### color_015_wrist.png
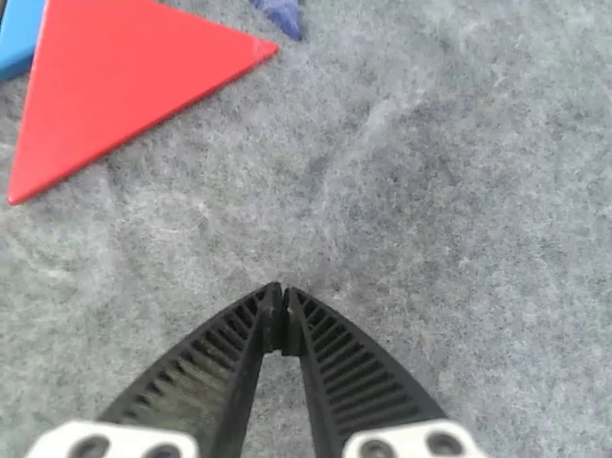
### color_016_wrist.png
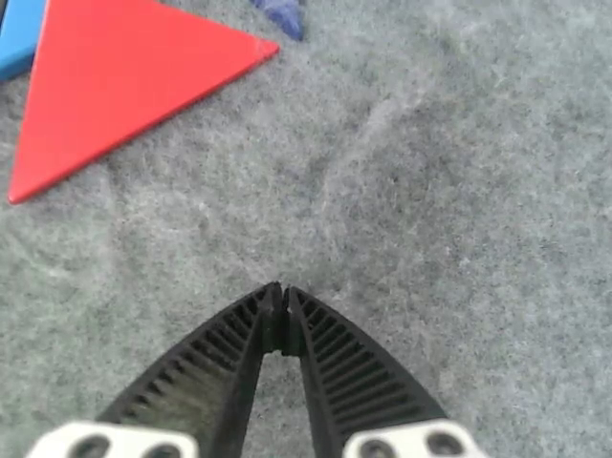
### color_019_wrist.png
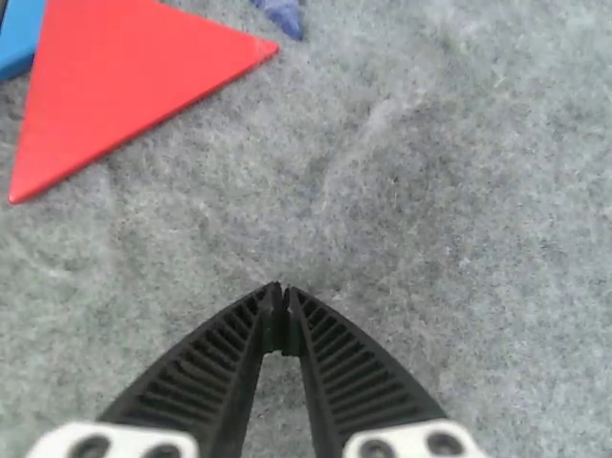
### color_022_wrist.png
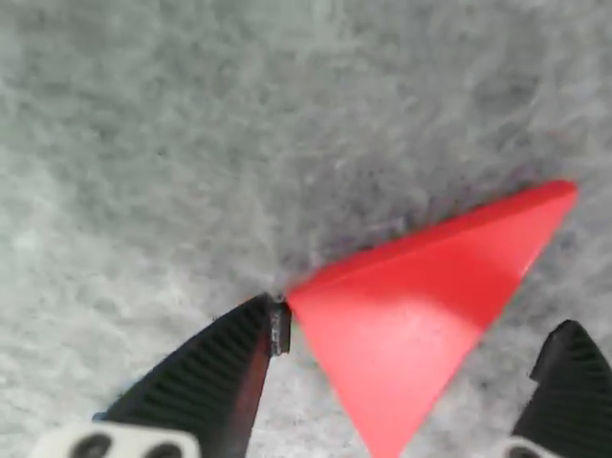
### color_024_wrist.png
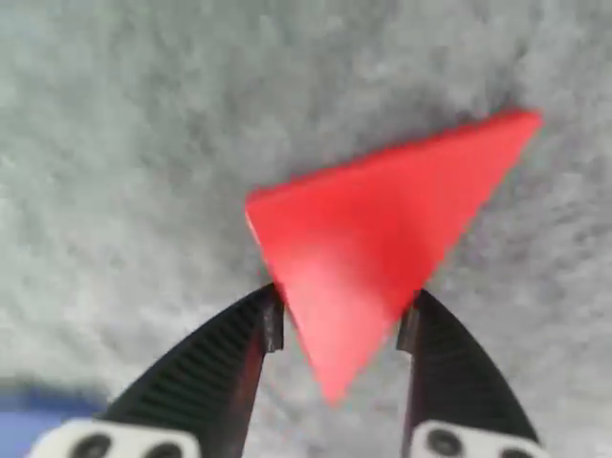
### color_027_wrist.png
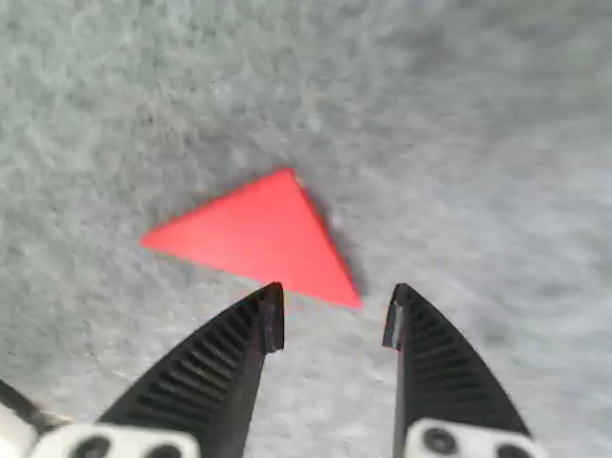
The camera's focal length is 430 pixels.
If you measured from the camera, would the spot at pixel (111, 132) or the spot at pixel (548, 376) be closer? Going with the spot at pixel (111, 132).
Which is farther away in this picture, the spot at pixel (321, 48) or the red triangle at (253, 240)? I think the red triangle at (253, 240).
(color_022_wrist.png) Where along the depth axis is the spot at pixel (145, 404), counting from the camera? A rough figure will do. Estimated at 0.08 m.
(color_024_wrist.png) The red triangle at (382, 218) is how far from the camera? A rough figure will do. Close to 0.11 m.
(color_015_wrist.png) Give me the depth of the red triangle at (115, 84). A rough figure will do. Approximately 0.13 m.
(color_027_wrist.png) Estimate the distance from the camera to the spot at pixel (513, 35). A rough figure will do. That's 0.14 m.
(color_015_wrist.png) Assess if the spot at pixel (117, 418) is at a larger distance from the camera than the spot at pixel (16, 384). No
